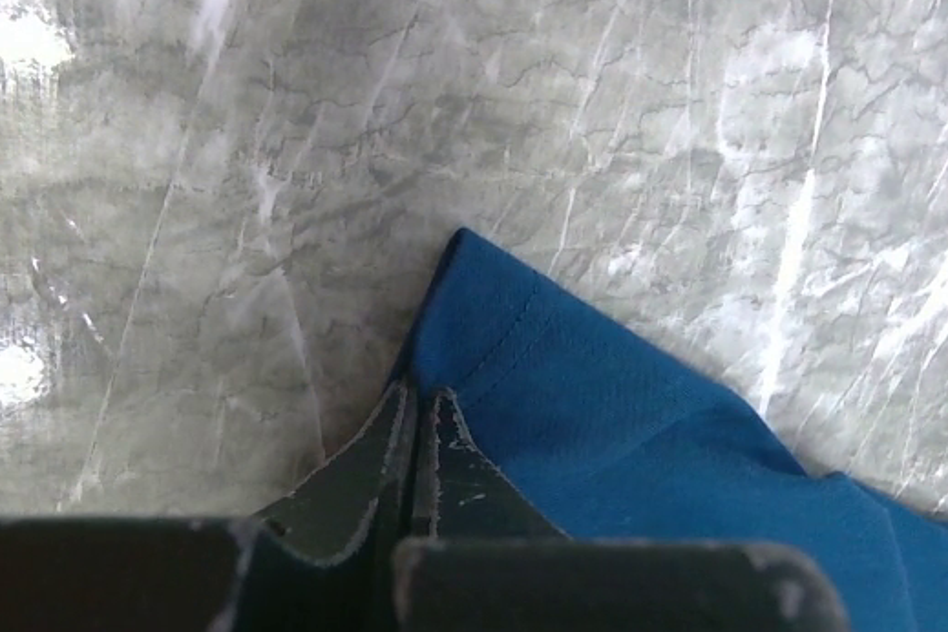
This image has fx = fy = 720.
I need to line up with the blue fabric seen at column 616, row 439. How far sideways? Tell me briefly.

Maybe 1.8in to the right.

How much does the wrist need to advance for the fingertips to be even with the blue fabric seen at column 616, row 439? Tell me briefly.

0.3in more.

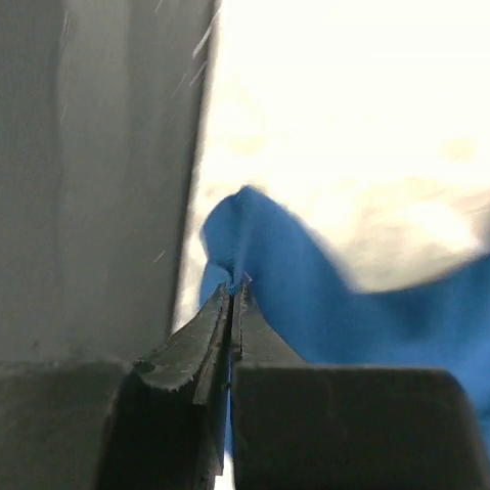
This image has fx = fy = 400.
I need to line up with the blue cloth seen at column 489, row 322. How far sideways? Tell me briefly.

Maybe 4.4in to the right.

